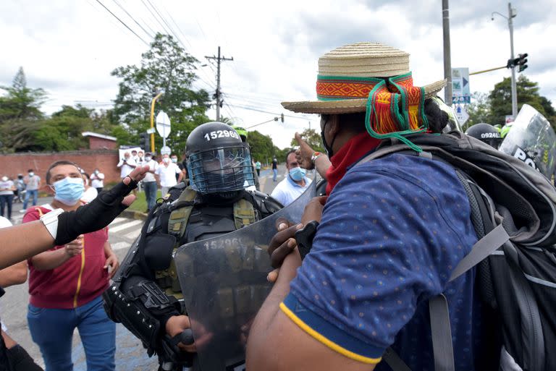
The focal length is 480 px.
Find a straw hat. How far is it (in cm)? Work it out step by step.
Location: (355, 77)
Opposite edges: (281, 103), (407, 60)
Size in pixels = √((407 − 281)² + (103 − 60)²) = 133 px
Actual size ≈ 32.2 cm
Distance from the camera = focal length × actual size / size in pixels = 480 × 32.2 / 133 = 116.2 cm
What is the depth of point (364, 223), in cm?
93.2
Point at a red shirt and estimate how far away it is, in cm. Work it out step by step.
Location: (70, 273)
Opposite edges: (45, 307), (104, 228)
Size in pixels = √((104 − 45)² + (307 − 228)²) = 99 px
Actual size ≈ 46.2 cm
Distance from the camera = focal length × actual size / size in pixels = 480 × 46.2 / 99 = 224.0 cm
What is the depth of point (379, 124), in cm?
109.3
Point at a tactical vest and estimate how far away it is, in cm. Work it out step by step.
Location: (179, 230)
Opposite edges: (155, 279), (240, 198)
Size in pixels = √((240 − 155)² + (279 − 198)²) = 117 px
Actual size ≈ 48.5 cm
Distance from the camera = focal length × actual size / size in pixels = 480 × 48.5 / 117 = 199.0 cm
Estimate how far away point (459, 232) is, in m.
0.978
